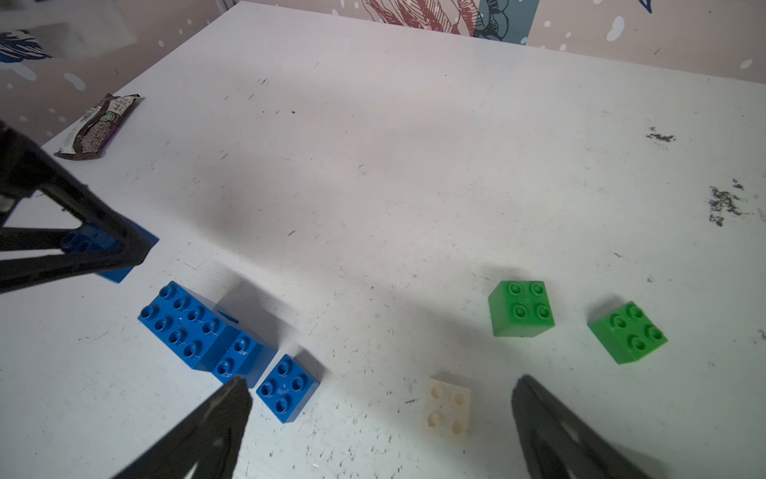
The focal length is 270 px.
Prompt: If I drew a straight line from the loose blue cube at (286, 388) to the white brick at (449, 408), how long would it be, in inches? No need to be exact.
Response: 5 inches

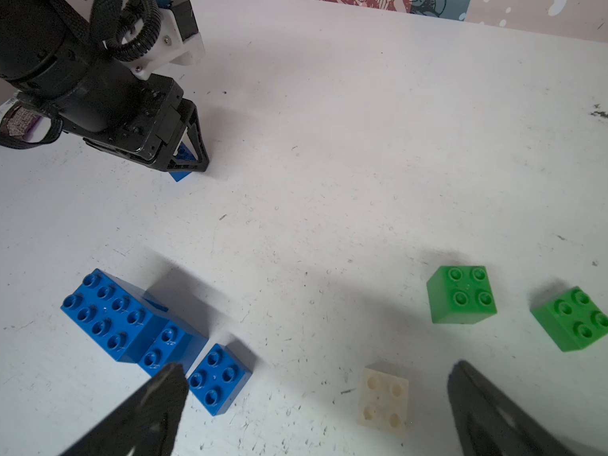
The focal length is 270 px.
Prompt: If I drew a straight line from the stepped blue block at (111, 313) to the loose blue cube at (219, 377), how long would it be, in inches? No need to be exact.
Response: 3 inches

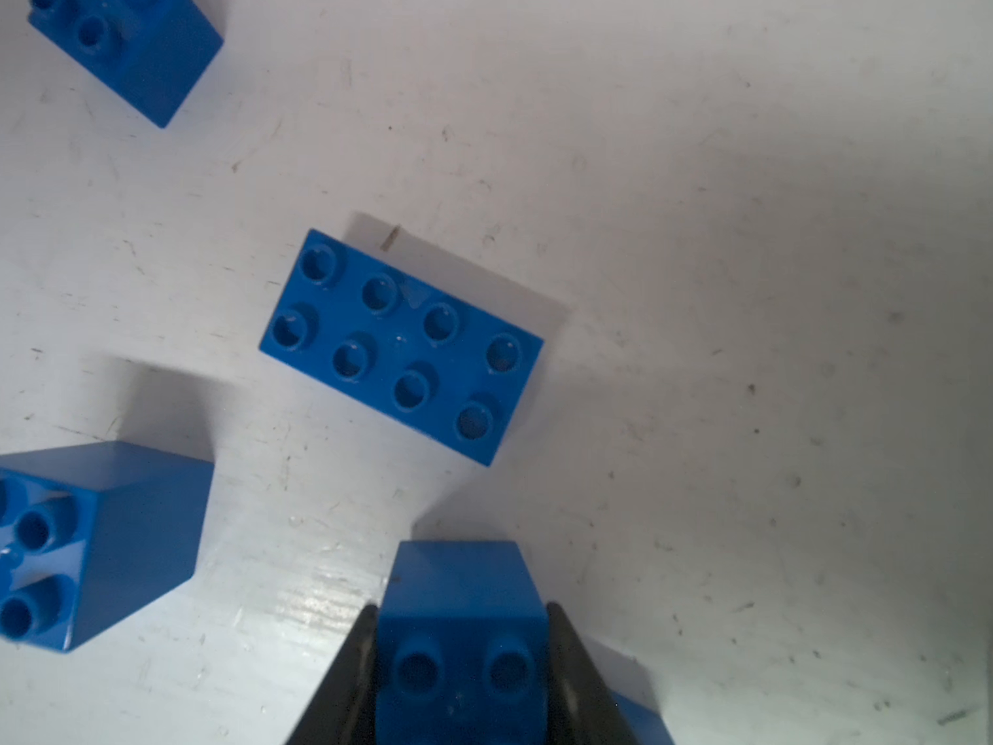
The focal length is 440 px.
Prompt: If I drew a straight line from the long blue brick at (401, 345) to the blue cube at (459, 579), how long would it be, in inches? No need to be exact.
Response: 2 inches

